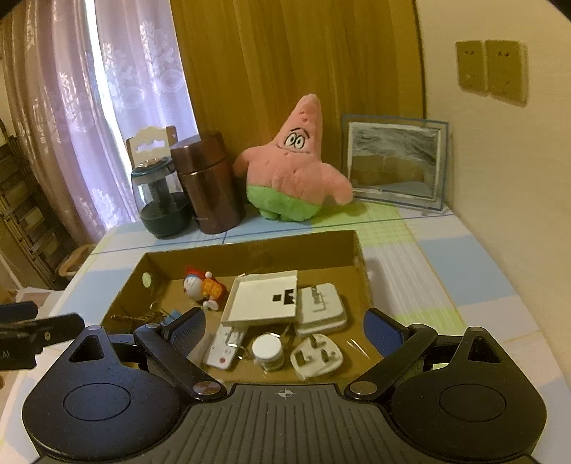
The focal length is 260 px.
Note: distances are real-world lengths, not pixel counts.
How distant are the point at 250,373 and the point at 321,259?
19.1cm

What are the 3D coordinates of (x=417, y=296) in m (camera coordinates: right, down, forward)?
(0.175, 0.066, 0.321)

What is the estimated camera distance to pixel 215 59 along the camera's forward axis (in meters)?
0.427

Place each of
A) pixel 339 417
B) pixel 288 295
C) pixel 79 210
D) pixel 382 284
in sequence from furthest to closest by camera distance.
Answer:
pixel 79 210
pixel 382 284
pixel 288 295
pixel 339 417

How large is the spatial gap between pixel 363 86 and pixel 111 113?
4.719 feet

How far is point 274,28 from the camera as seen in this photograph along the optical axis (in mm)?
391

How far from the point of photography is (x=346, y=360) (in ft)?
0.884

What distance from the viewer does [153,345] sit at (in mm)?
75

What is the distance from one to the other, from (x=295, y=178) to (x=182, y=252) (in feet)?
0.733

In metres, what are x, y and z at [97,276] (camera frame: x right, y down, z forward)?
(-0.404, 0.065, 0.473)

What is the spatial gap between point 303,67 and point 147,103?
1.165 m

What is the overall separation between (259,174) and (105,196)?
1.537m

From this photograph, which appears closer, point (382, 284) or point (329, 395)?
point (329, 395)

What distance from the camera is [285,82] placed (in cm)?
46.2

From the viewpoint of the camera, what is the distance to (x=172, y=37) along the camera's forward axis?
0.993 meters

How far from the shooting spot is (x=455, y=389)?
0.049m

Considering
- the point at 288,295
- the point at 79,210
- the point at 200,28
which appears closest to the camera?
the point at 288,295

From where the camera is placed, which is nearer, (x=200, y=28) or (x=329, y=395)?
(x=329, y=395)

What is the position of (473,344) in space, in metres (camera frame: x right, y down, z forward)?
(0.063, 0.033, 0.069)

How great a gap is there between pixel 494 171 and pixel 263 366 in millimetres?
423

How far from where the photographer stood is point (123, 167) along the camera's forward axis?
1.357 m

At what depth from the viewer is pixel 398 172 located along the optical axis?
1.555 ft

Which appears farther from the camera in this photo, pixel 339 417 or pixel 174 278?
pixel 174 278
